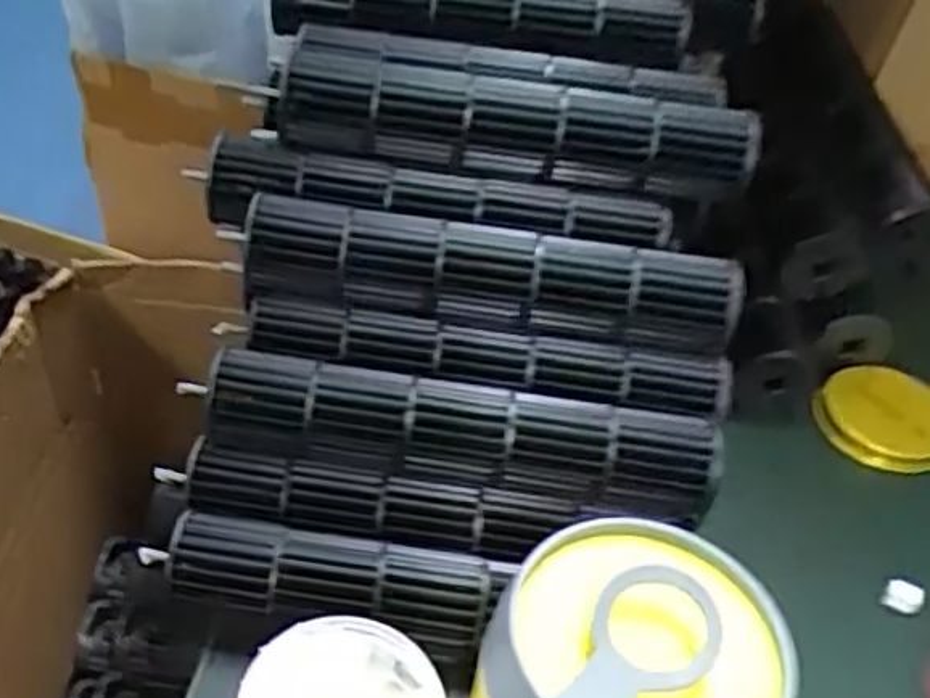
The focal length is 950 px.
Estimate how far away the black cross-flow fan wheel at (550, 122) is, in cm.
46.7
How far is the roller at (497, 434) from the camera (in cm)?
43.6
